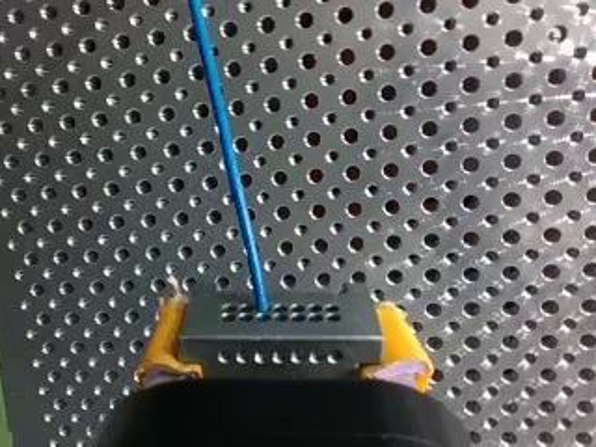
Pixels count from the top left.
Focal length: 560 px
Q: What is the depth value of the perforated counter at x=479, y=140?
A) 121.0 cm
B) 75.5 cm
C) 47.1 cm
D) 29.4 cm
A: D
Q: Of the spot at x=136, y=304 and the spot at x=528, y=157, which is a longer way from the camera?
A) the spot at x=136, y=304
B) the spot at x=528, y=157
A: A
Q: Compute the norm of the vector from the perforated counter at x=479, y=140 to the spot at x=574, y=315.
A) 10.9 cm
B) 16.4 cm
C) 4.8 cm
D) 7.2 cm
A: A
Q: How far into the scene is the spot at x=25, y=125, counting from the camera?
A) 32.3 cm
B) 19.4 cm
A: A
Q: How much distance separates the camera from the spot at x=464, y=32?
A) 17.9 cm
B) 45.0 cm
C) 71.2 cm
D) 28.4 cm
A: D
Q: Estimate depth: the spot at x=62, y=112.
A) 31.9 cm
B) 45.7 cm
A: A
Q: Say the depth of the spot at x=140, y=276.
A) 33.6 cm
B) 19.8 cm
A: A
